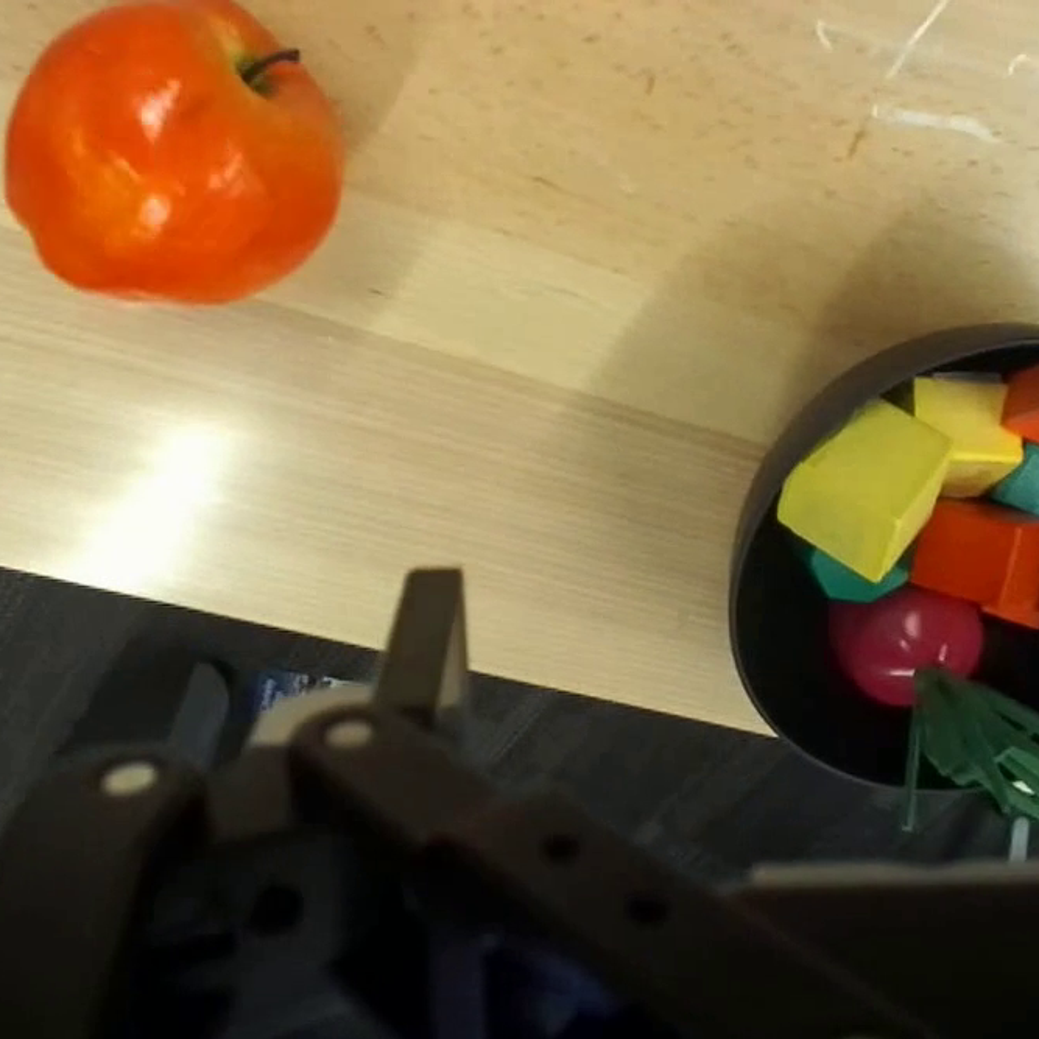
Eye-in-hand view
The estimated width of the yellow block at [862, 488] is 42 millimeters.
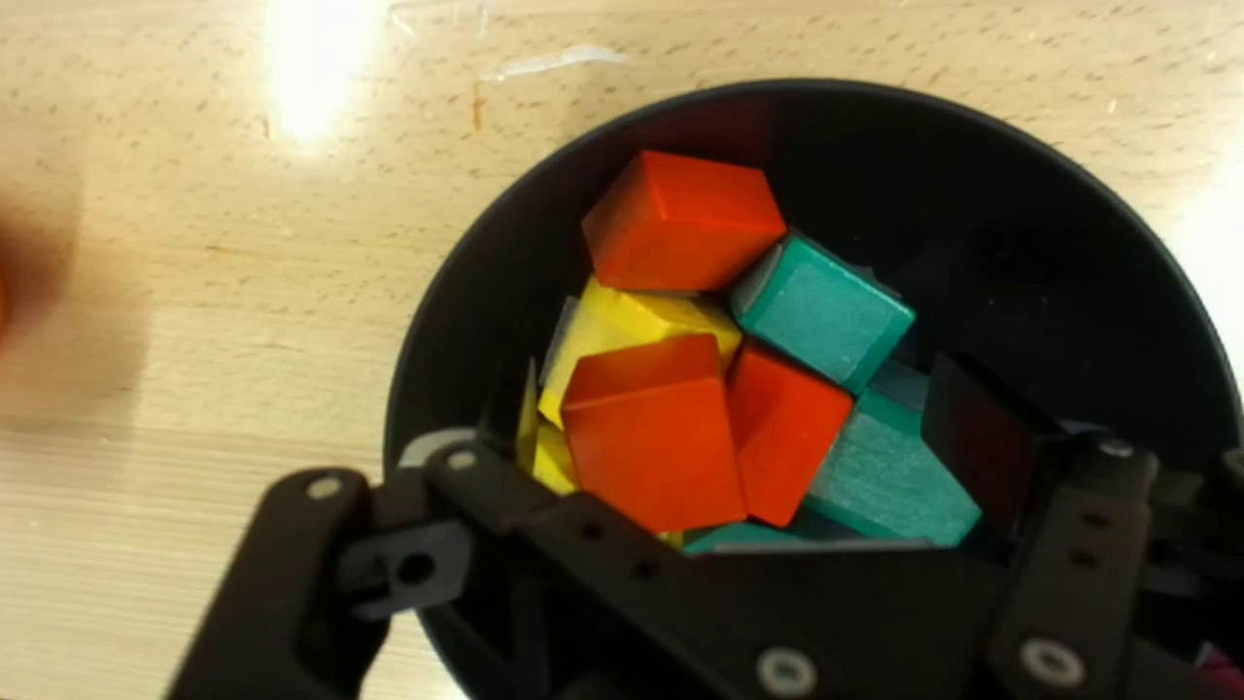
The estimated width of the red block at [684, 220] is 30 millimeters.
